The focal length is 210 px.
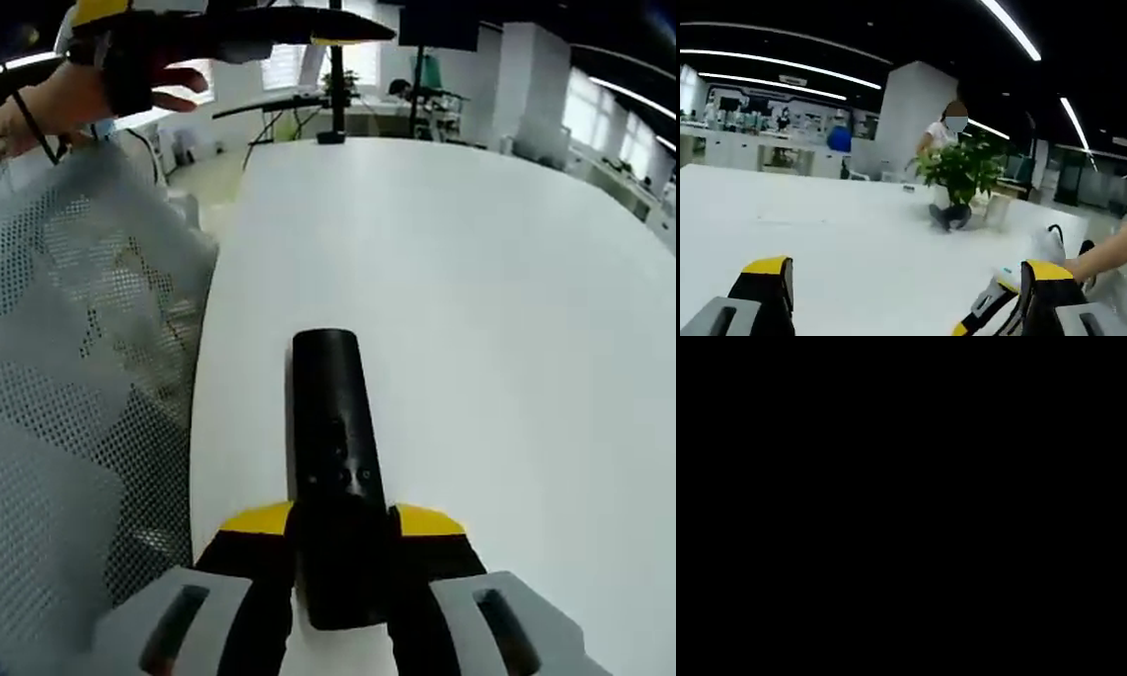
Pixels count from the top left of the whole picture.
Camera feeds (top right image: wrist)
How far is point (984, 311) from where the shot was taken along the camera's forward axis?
0.219 metres

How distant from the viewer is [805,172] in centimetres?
238.7

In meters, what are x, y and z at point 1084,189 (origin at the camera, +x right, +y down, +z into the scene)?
(4.268, 0.580, 3.523)

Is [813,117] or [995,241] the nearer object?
[995,241]

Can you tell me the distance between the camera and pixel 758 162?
188.2 centimetres

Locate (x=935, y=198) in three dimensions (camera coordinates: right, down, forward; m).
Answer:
(0.133, 0.124, 0.846)

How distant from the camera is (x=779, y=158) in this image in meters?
2.669

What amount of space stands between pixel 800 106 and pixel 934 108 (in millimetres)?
2457

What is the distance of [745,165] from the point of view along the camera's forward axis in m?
1.723

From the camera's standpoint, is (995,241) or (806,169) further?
(806,169)

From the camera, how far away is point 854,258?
0.442m

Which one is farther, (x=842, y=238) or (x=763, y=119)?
(x=763, y=119)

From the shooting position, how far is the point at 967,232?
71.5 cm

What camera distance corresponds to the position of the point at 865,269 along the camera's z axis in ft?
1.335

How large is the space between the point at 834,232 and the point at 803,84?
389.1 centimetres

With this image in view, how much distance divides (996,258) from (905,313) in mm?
356

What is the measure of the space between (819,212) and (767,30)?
2.945 m
